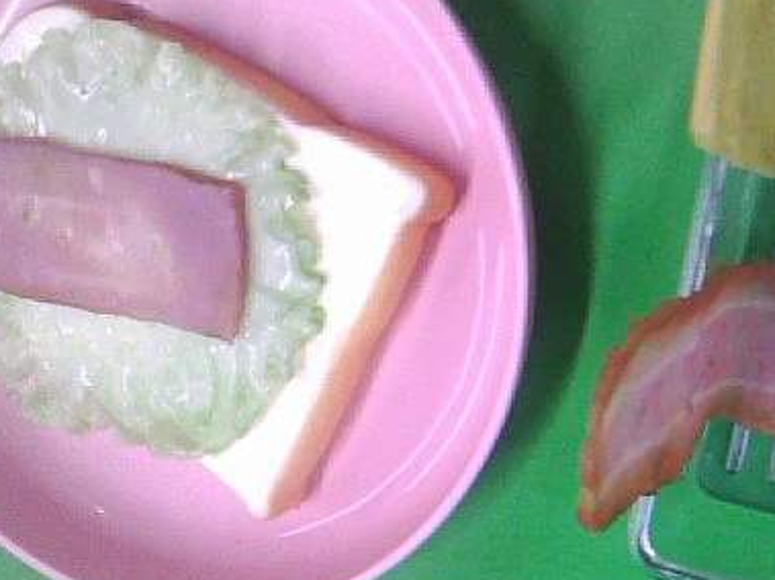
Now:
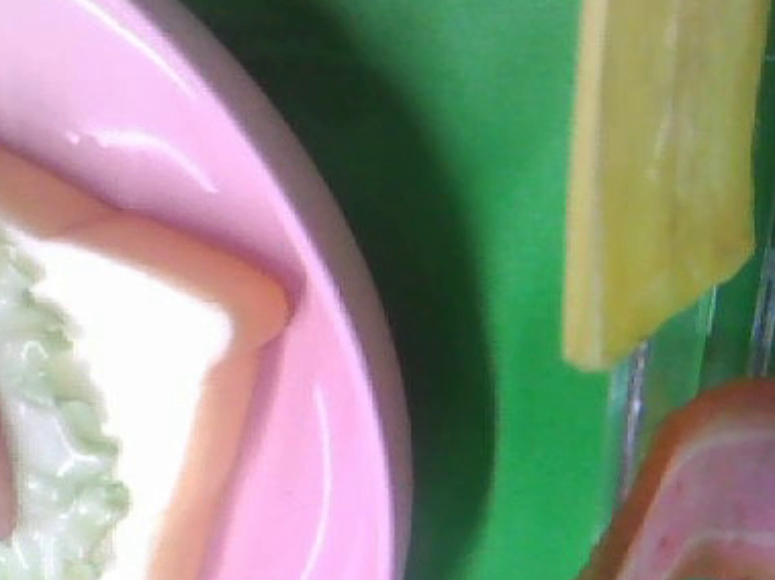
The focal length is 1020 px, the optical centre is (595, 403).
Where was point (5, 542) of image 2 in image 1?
[228, 342]
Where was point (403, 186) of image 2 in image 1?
[547, 121]
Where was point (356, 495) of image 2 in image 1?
[485, 335]
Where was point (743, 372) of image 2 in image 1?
[770, 265]
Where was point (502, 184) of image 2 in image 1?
[616, 123]
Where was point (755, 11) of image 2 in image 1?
out of view
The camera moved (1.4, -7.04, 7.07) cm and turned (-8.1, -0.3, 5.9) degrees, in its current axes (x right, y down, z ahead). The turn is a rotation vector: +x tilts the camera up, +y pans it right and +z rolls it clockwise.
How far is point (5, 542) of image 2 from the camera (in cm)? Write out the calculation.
In image 1: (228, 342)
Lens distortion: too large to triangulate
Depth by eye ≈ 20.0 cm
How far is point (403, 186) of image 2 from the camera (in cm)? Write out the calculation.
In image 1: (547, 121)
Lens distortion: small
Corrected for the turn = (547, 121) rotated by (8.1, 0.3, -5.9) degrees = (512, -35)
Parallax in y = -35 - 186 = -221 px
Pixels from centre = -35 - 403 = -438 px
Depth = (focal length · move down - pixels from centre · move ahead) / parallax = (1020 · (-7.04) - (-438) · 7.07) / (-221) = (-7180.8 - (-3096.66)) / (-221) = -4084.14 / (-221) = 18.5 cm
